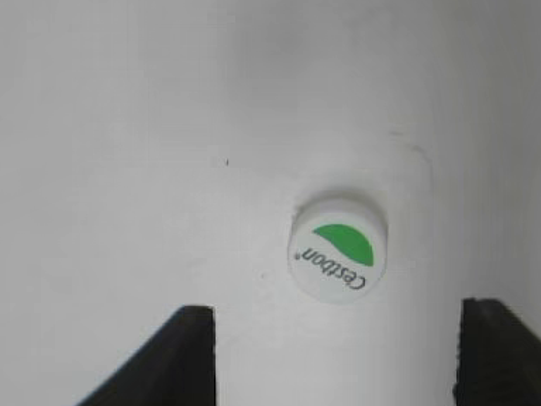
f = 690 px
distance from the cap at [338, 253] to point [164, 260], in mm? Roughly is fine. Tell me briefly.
About 56 millimeters apart.
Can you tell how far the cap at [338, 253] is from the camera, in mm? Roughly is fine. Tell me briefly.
Approximately 204 millimeters.
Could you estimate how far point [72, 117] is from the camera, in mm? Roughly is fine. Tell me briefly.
Point [72, 117] sits about 210 millimeters away.
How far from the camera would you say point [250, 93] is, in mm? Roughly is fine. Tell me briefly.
202 millimeters from the camera.
